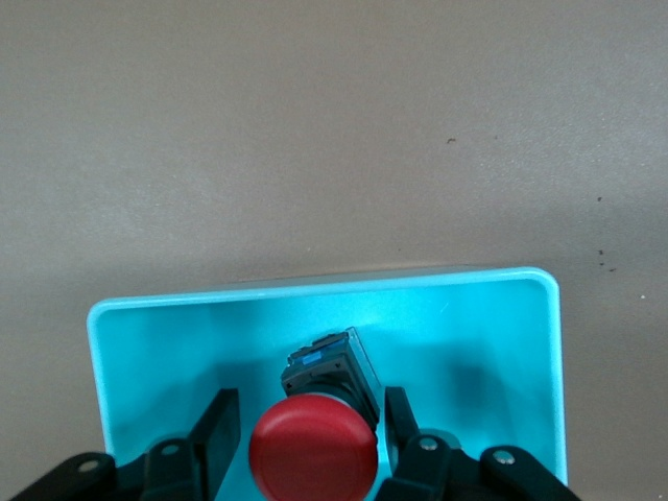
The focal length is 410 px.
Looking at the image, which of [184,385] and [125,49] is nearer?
[184,385]

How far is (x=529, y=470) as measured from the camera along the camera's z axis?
0.099 metres

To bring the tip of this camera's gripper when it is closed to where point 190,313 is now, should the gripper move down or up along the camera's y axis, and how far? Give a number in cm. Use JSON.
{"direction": "up", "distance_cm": 3.7}

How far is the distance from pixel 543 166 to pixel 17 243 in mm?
256

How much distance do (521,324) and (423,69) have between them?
0.115 meters

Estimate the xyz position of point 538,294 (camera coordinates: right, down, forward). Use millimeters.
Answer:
(59, 12, 119)

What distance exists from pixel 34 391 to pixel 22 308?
0.146 feet

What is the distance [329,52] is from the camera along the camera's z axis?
0.180 m

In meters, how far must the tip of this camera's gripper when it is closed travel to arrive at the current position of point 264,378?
0.039

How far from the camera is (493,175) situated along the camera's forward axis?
177mm

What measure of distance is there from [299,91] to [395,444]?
14.9 cm

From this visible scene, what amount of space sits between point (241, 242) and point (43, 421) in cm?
14.5

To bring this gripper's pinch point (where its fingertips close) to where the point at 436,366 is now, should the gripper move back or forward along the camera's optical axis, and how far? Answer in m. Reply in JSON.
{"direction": "forward", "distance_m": 0.019}

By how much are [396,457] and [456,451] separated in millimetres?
18

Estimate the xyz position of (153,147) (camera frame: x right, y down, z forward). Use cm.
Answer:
(-8.8, -5.1, 19.2)

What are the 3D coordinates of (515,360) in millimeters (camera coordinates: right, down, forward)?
(63, 37, 142)

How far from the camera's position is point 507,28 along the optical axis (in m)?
0.172

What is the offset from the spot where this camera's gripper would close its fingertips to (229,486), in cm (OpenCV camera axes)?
(-3.9, 4.3, 1.9)

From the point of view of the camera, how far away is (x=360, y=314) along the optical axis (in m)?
0.186

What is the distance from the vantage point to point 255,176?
188 mm

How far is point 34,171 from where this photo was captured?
19.9 centimetres

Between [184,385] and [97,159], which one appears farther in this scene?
[97,159]

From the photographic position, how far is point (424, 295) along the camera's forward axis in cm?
18.1

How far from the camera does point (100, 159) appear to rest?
195 mm
